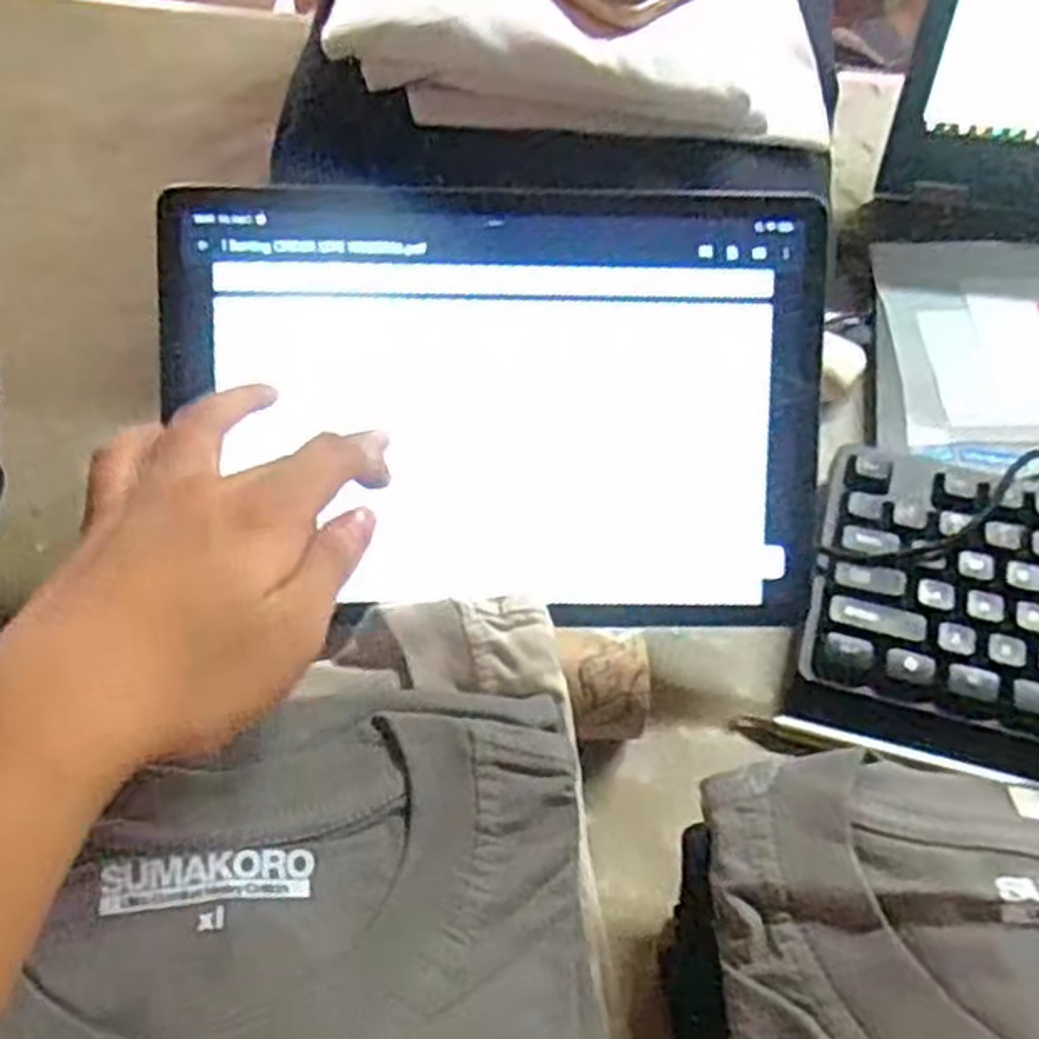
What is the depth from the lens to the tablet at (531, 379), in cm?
39.7
